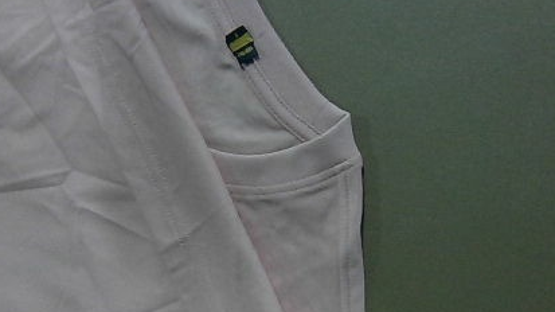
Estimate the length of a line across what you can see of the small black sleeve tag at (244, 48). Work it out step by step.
True size ≈ 1.8 cm
Edge pixels: (233, 31), (253, 61)
Size in pixels = √((253 - 233)² + (61 - 31)²) = 36 px
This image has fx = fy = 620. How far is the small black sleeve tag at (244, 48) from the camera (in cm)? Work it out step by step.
Distance from the camera = focal length · true size / size in pixels = 620 · 1.8 / 36 = 31.0 cm
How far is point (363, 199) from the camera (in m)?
0.303
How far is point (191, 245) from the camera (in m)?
0.328
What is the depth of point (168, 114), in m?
0.327
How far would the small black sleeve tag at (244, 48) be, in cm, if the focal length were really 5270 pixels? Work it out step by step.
Distance from the camera = focal length · true size / size in pixels = 5270 · 1.8 / 36 = 263.5 cm
